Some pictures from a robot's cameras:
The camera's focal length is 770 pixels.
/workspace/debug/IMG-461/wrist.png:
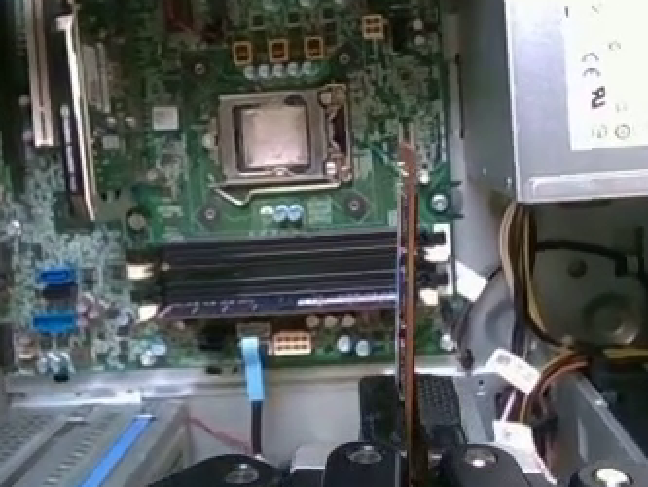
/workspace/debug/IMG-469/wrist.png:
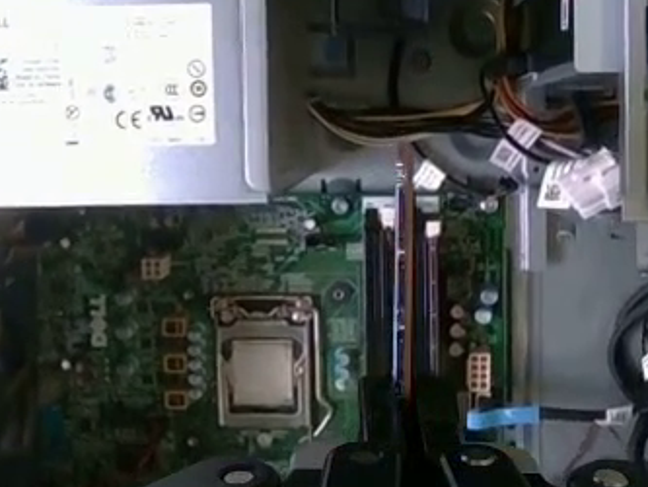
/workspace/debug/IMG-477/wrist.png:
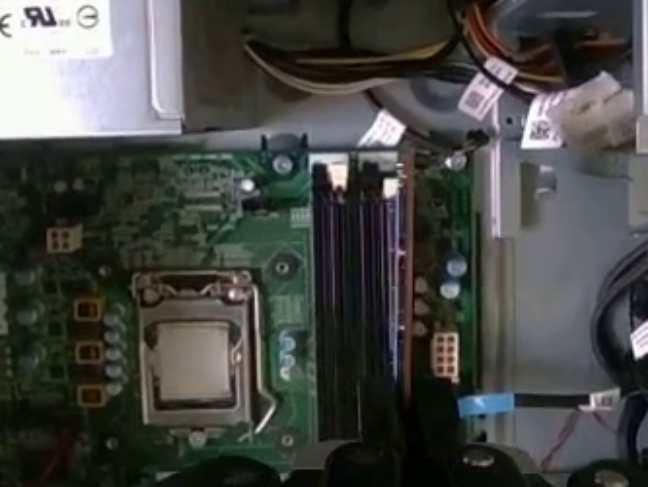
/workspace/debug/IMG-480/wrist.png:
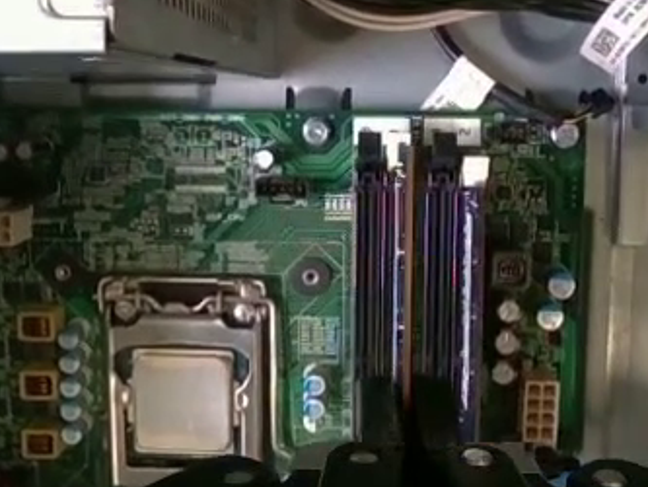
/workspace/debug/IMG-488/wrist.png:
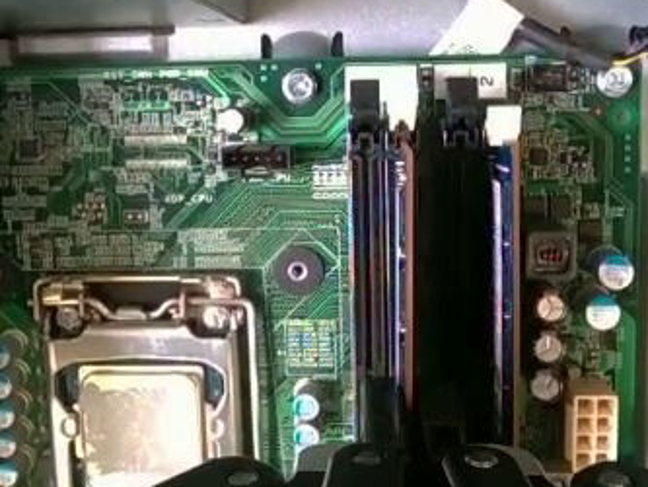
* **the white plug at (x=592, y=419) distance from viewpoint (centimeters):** 17.6
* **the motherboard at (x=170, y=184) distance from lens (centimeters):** 18.3
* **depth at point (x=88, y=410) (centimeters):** 19.0
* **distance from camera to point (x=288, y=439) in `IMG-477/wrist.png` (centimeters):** 34.1
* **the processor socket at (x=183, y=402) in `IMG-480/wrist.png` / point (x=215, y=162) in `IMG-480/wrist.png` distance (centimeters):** 7.2
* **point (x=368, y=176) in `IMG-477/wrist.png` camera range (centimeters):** 30.9
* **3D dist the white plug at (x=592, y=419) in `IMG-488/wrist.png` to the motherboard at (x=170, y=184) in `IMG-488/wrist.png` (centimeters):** 11.1
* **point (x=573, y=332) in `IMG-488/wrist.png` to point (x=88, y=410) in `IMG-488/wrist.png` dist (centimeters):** 11.7
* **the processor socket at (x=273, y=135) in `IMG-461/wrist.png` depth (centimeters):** 38.8
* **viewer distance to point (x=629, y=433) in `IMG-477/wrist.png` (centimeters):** 30.9
